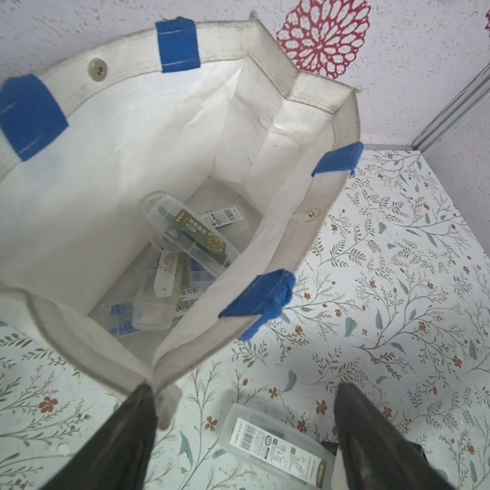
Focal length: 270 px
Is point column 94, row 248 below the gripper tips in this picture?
No

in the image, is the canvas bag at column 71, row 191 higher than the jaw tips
Yes

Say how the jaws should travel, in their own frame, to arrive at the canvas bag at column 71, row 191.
Left: 14.5 centimeters, up: 2.4 centimeters, forward: 15.1 centimeters

